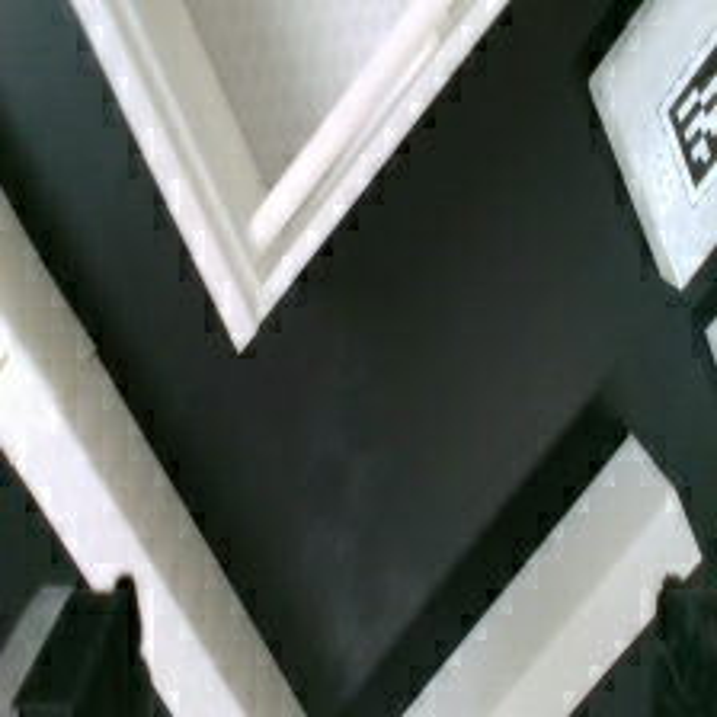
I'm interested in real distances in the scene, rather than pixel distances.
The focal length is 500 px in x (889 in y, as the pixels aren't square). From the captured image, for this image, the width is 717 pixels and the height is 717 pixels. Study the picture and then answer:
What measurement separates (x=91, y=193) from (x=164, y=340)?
0.039m

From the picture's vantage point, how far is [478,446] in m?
0.205

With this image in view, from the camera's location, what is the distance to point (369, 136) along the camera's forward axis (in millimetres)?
132

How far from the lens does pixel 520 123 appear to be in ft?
0.606

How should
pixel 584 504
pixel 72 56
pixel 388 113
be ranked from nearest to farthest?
1. pixel 388 113
2. pixel 72 56
3. pixel 584 504

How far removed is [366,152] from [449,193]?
0.220 feet

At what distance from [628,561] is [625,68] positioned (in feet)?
0.319

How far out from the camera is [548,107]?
18.4cm

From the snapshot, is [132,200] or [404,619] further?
[404,619]

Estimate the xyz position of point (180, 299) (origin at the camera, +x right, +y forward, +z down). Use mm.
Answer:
(-69, 191, -11)

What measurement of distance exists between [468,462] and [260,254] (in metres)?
0.107

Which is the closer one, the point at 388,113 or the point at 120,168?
the point at 388,113

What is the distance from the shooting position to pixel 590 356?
0.201m

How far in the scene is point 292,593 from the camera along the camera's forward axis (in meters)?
0.213

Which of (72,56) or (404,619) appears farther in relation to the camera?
(404,619)

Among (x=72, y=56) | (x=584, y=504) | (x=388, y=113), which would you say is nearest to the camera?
(x=388, y=113)

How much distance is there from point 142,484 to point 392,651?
0.109m

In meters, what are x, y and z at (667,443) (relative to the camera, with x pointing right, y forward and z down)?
(0.125, 0.208, 0.021)

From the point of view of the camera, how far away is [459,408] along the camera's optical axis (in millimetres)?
202

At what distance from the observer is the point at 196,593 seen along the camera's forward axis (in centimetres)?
19.1

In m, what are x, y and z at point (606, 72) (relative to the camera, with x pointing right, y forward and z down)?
(0.083, 0.174, -0.054)

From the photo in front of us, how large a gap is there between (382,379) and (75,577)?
0.133m

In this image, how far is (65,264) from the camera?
0.614ft
